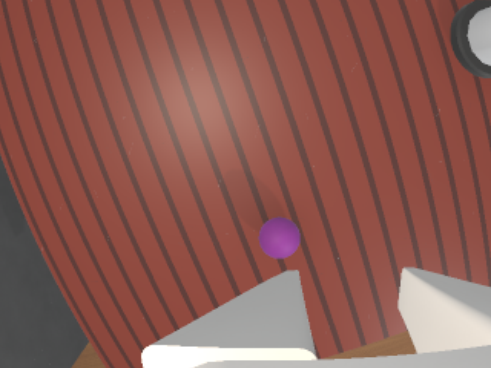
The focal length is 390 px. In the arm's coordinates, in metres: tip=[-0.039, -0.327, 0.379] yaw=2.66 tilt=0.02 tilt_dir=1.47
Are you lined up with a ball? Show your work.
Ball: at (280, 238)
Spot straight below the gripper: (298, 159)
Gap right in the picture ≈ -0.020 m
Gap up in the picture ≈ -0.072 m
Picture right, in the arm's axes = (cos(yaw), sin(yaw)) = (cos(2.66), sin(2.66)) = (-0.886, 0.463)
Picture up, in the arm's axes = (-sin(yaw), cos(yaw)) = (-0.463, -0.886)
Move = gap right × picture right + gap up × picture up = -0.020 × (-0.886, 0.463) + (-0.072) × (-0.463, -0.886) = (0.051, 0.055) m
Target = tip + move = (-0.039, -0.327) + (0.051, 0.055) = (0.012, -0.272) m
Length of the move = √(0.051² + 0.055²) = 0.075 m
Lined up (within 0.02 m)? 0.075 ≥ 0.02, so no
